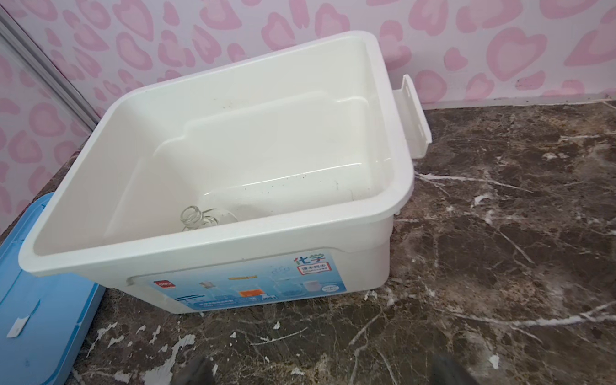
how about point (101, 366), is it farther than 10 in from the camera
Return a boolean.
true
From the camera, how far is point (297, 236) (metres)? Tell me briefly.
In this image, the depth of point (297, 236) is roughly 0.232 m.
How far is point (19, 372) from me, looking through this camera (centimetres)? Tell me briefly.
Point (19, 372) sits 39.5 cm from the camera.
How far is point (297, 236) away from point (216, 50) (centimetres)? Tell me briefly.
Between point (297, 236) and point (216, 50), the distance is 45.3 cm.
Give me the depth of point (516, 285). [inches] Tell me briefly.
Along the camera's viewing axis, point (516, 285) is 11.9 in out.
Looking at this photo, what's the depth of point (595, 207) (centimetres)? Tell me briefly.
The distance from the camera to point (595, 207) is 32.5 cm.
